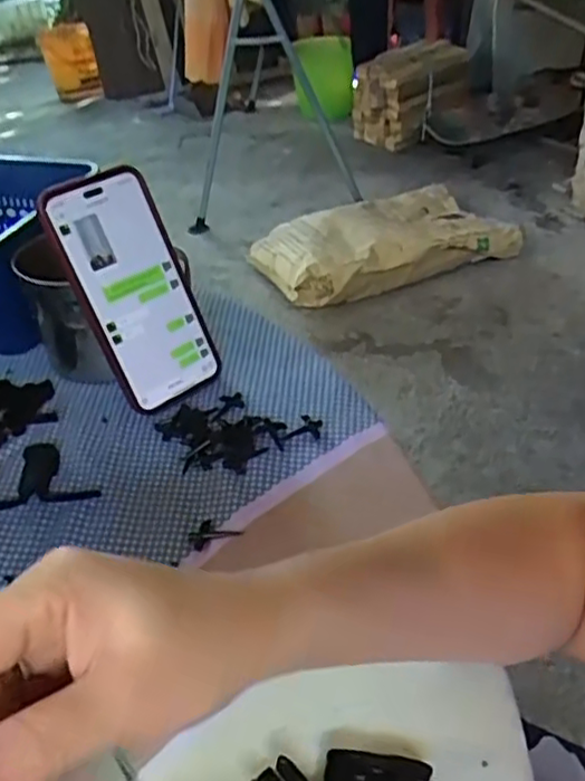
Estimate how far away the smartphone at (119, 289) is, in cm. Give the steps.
Opposite edges: (80, 179), (183, 397)
Physical size across the view ≈ 16.6 cm
Apparent size = √((183 - 80)² + (397 - 179)²) = 241 px
Focal length ≈ 720 px
Depth = focal length · physical size / apparent size = 720 · 16.6 / 241 = 49.6 cm
